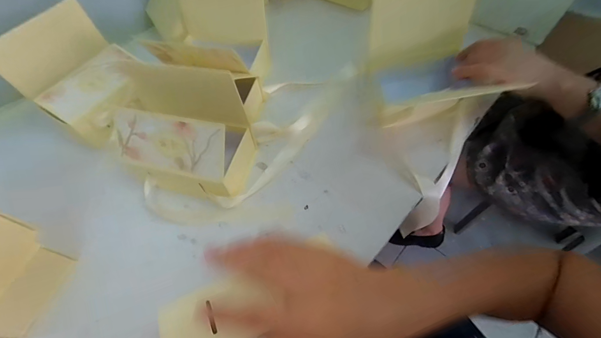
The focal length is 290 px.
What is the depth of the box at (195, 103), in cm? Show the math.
Edge pixels: (136, 96), (261, 96)
Actual span ≈ 17.3 cm
Span in pixels = 261 - 136 = 125 px
Distance from the camera = focal length × actual span / span in pixels = 290 × 17.3 / 125 = 40.1 cm
